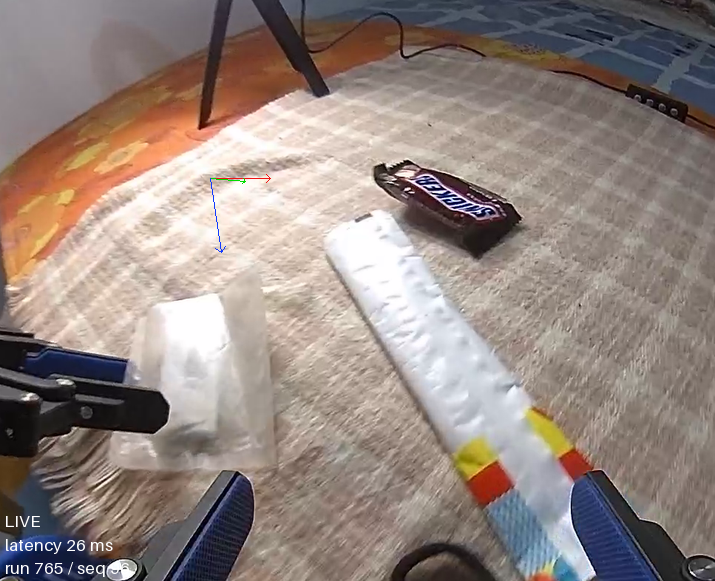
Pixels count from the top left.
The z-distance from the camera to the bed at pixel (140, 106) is 57.4 centimetres.
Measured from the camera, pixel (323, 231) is 26.2 centimetres away.
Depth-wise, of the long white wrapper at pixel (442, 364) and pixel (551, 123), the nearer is the long white wrapper at pixel (442, 364).
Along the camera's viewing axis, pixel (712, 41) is 76.5 centimetres out.
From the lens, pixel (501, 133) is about 32.5 centimetres away.
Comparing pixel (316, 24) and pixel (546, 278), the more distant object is pixel (316, 24).
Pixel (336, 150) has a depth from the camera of 32.8 centimetres.
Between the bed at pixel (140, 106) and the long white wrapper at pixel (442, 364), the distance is 61.5 centimetres.
